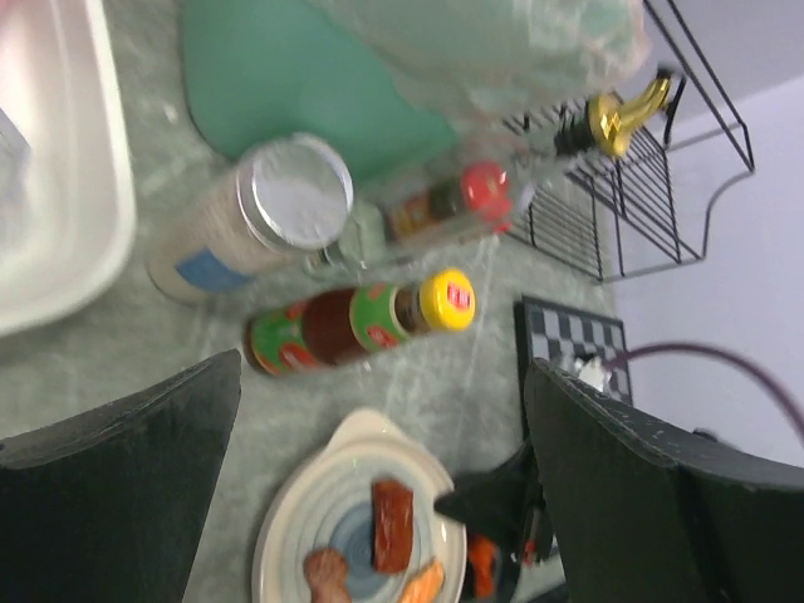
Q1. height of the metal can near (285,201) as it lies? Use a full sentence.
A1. As it sits, the metal can near (285,201) is 15.1 cm tall.

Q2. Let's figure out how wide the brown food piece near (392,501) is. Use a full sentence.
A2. The brown food piece near (392,501) has a width of 3.1 cm.

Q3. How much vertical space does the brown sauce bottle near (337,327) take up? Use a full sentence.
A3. The brown sauce bottle near (337,327) rises 19.1 cm from the tabletop.

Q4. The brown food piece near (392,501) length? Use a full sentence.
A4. The longest visible dimension of the brown food piece near (392,501) is 7.1 cm.

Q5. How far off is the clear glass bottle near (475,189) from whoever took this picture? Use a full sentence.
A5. From the lens, the clear glass bottle near (475,189) is about 37.8 cm away.

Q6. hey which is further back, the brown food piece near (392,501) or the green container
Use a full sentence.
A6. Comparing the green container and the brown food piece near (392,501), the more distant object is the brown food piece.

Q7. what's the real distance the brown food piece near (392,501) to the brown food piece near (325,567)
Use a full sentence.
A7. From the brown food piece near (392,501) to the brown food piece near (325,567) it is 6.9 cm.

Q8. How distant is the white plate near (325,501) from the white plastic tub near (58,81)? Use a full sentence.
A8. The segment joining the white plastic tub near (58,81) and the white plate near (325,501) has a length of 32.8 cm.

